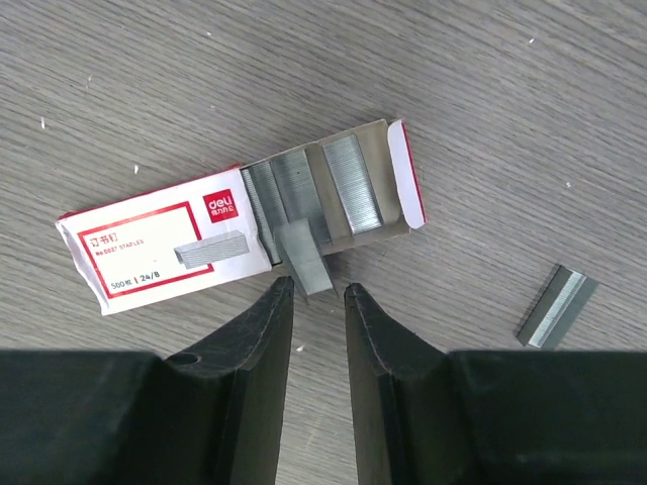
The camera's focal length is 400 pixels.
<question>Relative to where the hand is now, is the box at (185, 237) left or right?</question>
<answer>The answer is left.</answer>
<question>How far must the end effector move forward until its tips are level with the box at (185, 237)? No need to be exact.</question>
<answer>Estimated 8 mm.</answer>
